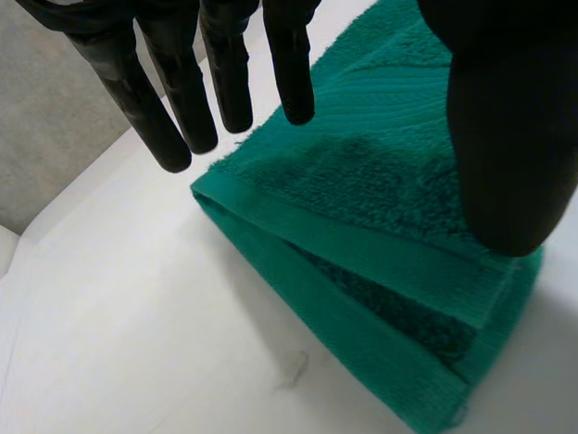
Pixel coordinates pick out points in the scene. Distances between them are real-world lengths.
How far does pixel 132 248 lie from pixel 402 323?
222 mm

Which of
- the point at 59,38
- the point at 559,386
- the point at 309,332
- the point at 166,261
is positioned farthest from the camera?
the point at 59,38

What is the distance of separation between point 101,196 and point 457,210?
0.40 metres

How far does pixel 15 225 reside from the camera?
57.0 centimetres

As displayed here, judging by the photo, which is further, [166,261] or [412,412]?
[166,261]

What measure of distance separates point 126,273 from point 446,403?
22.6 cm

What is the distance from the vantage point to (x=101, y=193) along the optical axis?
42.5cm

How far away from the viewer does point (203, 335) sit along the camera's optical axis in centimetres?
17.0

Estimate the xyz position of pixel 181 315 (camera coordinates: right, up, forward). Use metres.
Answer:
(-0.056, -0.051, 0.189)

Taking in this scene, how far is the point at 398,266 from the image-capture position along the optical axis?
12.3 cm

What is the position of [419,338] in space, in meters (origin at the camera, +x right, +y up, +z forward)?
(0.040, -0.037, 0.110)

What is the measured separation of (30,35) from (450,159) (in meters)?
0.58

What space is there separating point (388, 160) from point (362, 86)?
0.206ft

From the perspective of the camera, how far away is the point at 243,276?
17.9cm

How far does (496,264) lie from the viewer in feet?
0.34

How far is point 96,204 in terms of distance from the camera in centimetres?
40.7

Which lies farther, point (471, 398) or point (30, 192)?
point (30, 192)

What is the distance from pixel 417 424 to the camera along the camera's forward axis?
9.5 cm

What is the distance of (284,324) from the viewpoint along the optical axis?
145 millimetres

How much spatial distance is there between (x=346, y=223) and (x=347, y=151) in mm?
46

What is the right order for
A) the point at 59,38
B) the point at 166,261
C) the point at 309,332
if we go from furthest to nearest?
the point at 59,38
the point at 166,261
the point at 309,332

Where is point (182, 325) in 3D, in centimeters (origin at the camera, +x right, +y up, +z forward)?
(-5.4, -5.5, 18.3)

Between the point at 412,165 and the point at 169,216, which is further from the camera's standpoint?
the point at 169,216
